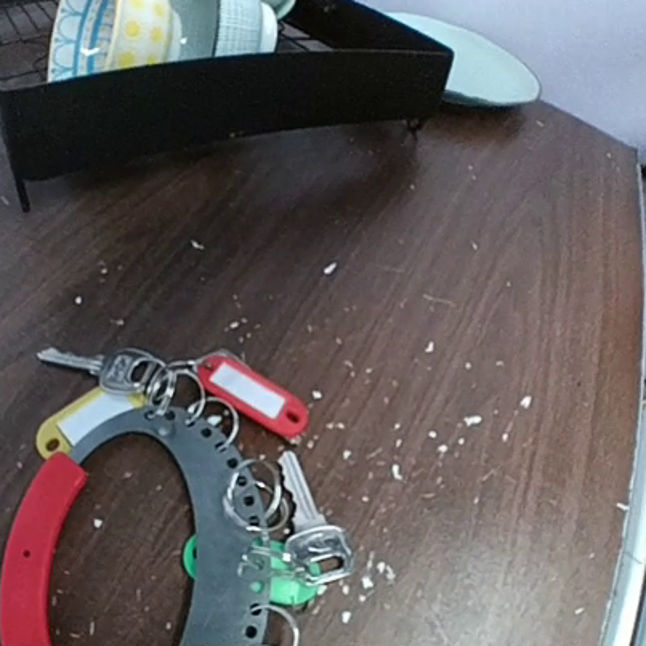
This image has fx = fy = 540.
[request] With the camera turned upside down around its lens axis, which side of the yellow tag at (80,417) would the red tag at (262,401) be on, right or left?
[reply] left
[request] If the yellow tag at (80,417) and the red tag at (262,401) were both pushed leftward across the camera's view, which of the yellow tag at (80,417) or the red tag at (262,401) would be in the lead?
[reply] the yellow tag
